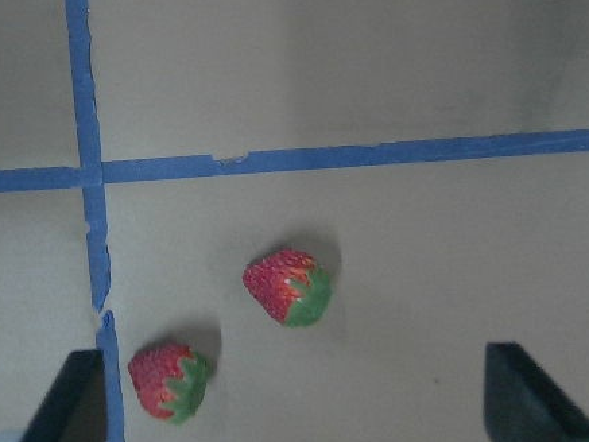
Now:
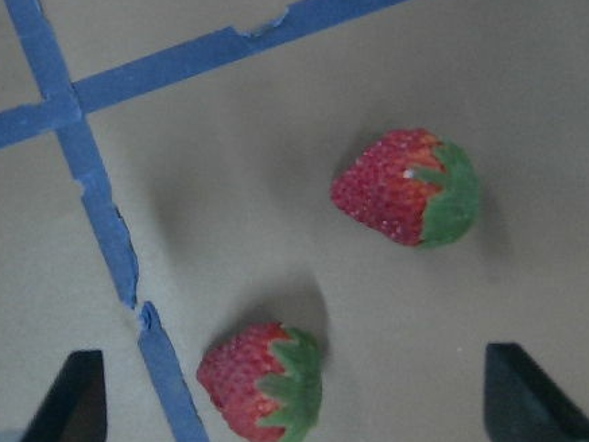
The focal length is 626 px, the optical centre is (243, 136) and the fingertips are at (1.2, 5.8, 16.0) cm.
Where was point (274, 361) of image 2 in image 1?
[178, 370]
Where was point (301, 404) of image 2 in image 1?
[187, 400]
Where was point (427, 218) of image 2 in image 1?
[290, 311]
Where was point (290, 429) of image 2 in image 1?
[177, 413]
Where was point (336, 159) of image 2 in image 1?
[253, 253]
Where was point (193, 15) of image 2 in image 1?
[189, 142]
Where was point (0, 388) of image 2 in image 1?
out of view
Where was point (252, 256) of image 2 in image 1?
[184, 299]
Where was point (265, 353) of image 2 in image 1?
[174, 364]
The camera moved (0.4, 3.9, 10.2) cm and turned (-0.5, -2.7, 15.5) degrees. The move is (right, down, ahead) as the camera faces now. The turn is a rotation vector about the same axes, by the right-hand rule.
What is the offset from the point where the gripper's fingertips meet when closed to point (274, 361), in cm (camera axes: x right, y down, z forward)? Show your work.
In image 1: (178, 370)
Lens distortion: small
Without the rotation = (178, 370) rotated by (0.5, 2.7, -15.5) degrees = (271, 368)
Disparity in y = 368 - 361 = 7 px, too small to triangulate
Depth: about 16.7 cm
Right of the camera = (x - centre x) * depth / focal length = (274 - 243) * 16.7 / 626 = 0.8 cm
Down from the camera = (y - centre y) * depth / focal length = (361 - 136) * 16.7 / 626 = 6.0 cm
Offset = (right, down, depth) - fingertips = (0.8, 6.0, 16.7) - (1.2, 5.8, 16.0) = (-0.4, 0.2, 0.7) cm
Between the fingers? maybe
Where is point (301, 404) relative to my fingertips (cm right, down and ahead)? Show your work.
In image 1: (187, 400)
Lens distortion: small, but the parallax is too slight for a reliable depth
Depth: about 16.6 cm
Right of the camera = (x - centre x) * depth / focal length = (301 - 243) * 16.6 / 626 = 1.5 cm
Down from the camera = (y - centre y) * depth / focal length = (404 - 136) * 16.6 / 626 = 7.1 cm
Offset = (right, down, depth) - fingertips = (1.5, 7.1, 16.6) - (1.2, 5.8, 16.0) = (0.3, 1.3, 0.6) cm
Between the fingers? maybe
